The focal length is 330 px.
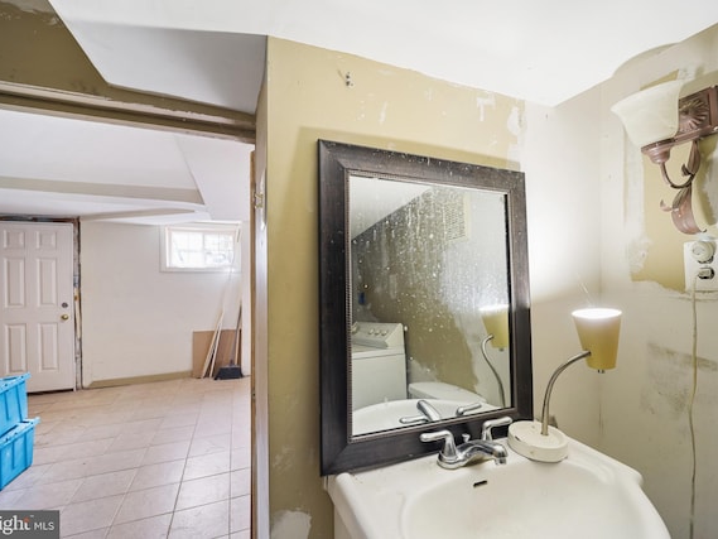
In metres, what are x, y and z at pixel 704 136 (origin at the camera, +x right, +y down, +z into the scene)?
(0.99, -0.38, 0.90)

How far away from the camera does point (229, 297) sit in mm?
4650

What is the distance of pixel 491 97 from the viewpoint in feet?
3.57

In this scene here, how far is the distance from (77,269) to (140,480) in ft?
9.74

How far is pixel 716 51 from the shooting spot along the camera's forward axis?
87 centimetres

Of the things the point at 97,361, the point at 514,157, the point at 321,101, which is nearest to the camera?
the point at 321,101

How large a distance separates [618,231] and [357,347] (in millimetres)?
1035

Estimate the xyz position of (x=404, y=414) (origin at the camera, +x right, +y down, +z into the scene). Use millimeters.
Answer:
(130, 408, 926)

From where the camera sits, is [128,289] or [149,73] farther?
[128,289]

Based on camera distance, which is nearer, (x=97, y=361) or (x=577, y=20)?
(x=577, y=20)

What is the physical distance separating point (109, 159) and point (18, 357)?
289 cm

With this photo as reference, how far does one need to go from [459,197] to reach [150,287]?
4.50 meters

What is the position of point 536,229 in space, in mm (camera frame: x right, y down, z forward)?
(625, -141, 1127)

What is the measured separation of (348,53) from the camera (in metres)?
0.93

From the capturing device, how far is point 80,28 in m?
0.85

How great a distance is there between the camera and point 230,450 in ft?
8.79

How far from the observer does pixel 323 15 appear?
79 cm

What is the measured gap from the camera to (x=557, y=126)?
1.17 metres

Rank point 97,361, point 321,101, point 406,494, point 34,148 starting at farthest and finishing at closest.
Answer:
point 97,361
point 34,148
point 321,101
point 406,494

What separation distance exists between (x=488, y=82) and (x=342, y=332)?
2.99 feet

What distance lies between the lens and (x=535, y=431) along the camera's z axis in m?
0.94

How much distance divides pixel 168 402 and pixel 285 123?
149 inches

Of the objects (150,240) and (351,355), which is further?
(150,240)
